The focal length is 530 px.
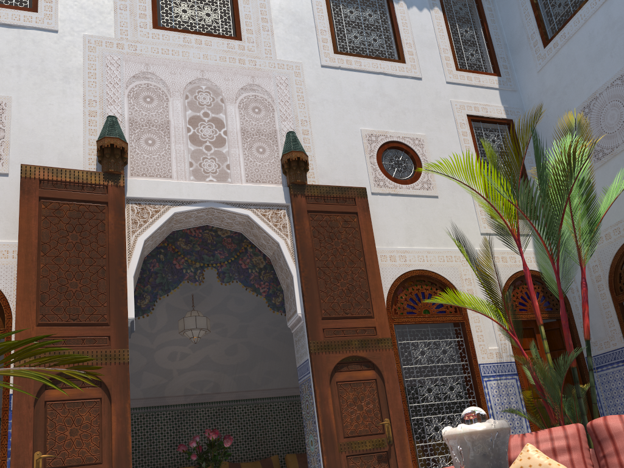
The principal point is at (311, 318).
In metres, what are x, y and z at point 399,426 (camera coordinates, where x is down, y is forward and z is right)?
(0.68, 3.39, 0.55)

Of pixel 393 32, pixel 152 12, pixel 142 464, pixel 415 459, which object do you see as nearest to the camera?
pixel 415 459

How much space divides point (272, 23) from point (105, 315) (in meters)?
2.68

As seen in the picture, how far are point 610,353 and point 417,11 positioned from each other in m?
3.31

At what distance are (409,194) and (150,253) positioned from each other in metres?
1.96

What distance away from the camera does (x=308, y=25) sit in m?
4.27

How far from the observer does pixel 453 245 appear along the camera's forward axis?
4.04 m

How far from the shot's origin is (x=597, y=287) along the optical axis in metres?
4.04

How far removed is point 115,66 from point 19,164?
977 millimetres

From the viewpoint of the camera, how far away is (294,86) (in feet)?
13.2

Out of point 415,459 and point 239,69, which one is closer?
point 415,459

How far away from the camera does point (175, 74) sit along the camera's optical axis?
12.3 ft

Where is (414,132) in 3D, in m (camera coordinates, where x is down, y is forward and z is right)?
(-1.48, 4.27, 0.82)

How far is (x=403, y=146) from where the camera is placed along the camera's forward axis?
4187 millimetres

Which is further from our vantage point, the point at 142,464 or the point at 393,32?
the point at 142,464

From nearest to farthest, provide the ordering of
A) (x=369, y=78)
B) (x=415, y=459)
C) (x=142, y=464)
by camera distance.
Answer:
(x=415, y=459)
(x=369, y=78)
(x=142, y=464)

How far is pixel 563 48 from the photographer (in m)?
4.30

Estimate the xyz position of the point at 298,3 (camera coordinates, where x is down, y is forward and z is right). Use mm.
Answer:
(-2539, 4311, -111)

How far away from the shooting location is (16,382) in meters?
2.77

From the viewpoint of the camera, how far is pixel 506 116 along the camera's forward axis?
4626 mm

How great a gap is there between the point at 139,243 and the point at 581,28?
12.2 ft

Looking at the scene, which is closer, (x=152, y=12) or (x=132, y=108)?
(x=132, y=108)

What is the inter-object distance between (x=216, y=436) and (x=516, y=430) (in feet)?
7.06
